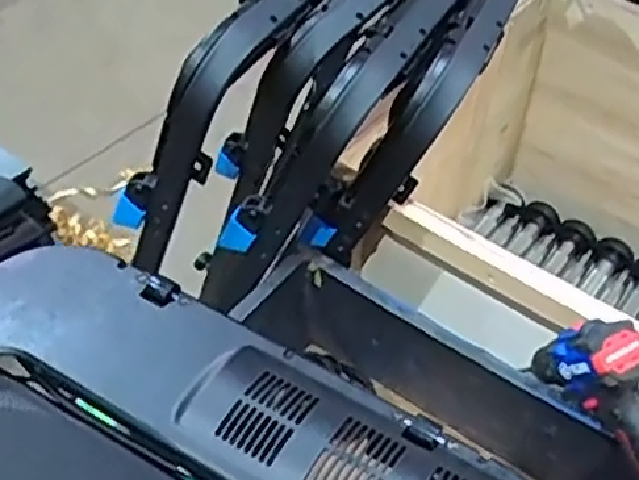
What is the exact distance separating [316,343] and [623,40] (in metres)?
0.657

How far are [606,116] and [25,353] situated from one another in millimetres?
1037

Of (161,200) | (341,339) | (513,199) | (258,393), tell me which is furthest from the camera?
(513,199)

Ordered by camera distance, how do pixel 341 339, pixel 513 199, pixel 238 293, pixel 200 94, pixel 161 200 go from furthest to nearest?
pixel 513 199 → pixel 238 293 → pixel 341 339 → pixel 161 200 → pixel 200 94

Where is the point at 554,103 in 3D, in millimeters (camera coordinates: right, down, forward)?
(394, -230, 1386)

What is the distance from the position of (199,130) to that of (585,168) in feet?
2.797

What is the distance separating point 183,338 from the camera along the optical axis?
0.629m

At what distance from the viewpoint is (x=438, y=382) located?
89.6 cm

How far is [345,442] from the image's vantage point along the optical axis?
0.553 metres

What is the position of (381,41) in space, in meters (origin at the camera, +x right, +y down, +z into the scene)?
(0.058, -0.184, 0.777)

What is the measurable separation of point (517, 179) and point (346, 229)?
0.706 m

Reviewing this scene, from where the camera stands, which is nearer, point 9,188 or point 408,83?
point 408,83

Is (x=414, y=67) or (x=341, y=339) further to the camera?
(x=341, y=339)

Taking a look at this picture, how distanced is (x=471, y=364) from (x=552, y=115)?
2.284 ft

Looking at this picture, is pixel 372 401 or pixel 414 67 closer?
pixel 372 401

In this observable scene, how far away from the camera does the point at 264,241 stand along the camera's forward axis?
2.882 feet

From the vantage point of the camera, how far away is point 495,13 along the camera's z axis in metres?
0.819

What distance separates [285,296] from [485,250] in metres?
0.268

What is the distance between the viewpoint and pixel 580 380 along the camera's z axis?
0.725 meters

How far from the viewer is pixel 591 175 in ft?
4.687

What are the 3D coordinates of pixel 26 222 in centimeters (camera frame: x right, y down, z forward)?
(-59.4, -3.4, 175.4)

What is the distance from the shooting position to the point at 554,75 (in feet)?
4.429

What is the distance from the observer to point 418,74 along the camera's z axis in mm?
795
